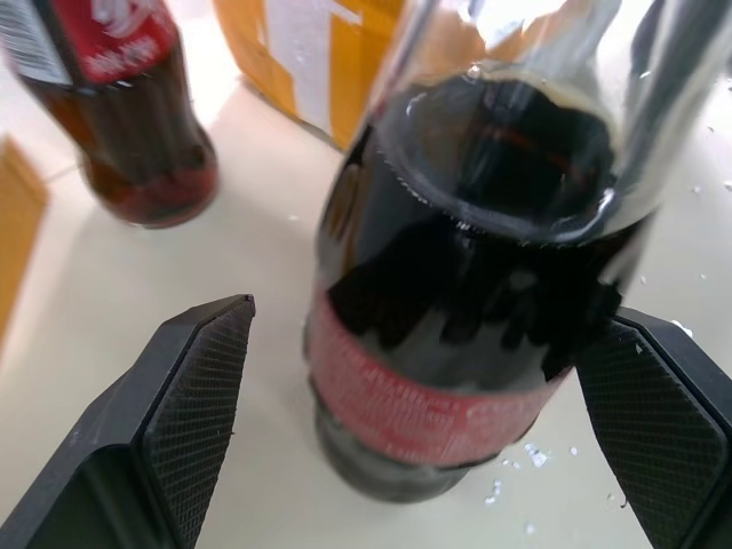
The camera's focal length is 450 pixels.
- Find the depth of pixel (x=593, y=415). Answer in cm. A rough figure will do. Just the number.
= 9
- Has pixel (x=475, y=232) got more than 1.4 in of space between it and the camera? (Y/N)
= Y
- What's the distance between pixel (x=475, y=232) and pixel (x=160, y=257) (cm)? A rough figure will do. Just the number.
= 18
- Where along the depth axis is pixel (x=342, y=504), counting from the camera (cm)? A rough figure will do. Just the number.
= 15
